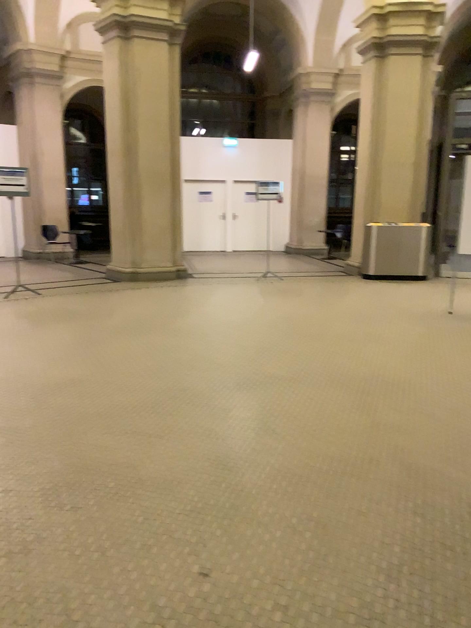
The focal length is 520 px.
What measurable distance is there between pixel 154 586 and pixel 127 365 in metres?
2.60

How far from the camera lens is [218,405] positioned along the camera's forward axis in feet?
11.7

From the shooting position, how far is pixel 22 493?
244cm

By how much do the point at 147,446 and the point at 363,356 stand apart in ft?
8.06

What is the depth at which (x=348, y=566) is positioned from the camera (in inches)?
77.6

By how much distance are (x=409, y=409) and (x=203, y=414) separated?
1390 millimetres

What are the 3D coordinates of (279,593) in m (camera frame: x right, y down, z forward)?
(0.16, 1.01, 1.83)

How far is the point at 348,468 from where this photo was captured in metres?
2.72

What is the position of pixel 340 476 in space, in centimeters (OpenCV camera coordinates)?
(54, 86, 264)

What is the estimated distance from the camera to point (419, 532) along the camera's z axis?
2186 millimetres

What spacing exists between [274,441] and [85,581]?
4.57 ft

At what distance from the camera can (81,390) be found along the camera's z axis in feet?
12.4

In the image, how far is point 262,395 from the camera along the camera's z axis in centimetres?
375

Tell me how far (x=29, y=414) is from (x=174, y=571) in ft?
5.93

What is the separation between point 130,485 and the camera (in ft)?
8.25

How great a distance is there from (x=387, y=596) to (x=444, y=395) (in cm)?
222

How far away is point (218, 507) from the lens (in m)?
2.35

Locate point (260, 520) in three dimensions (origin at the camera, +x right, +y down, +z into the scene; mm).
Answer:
(111, 924, 2256)
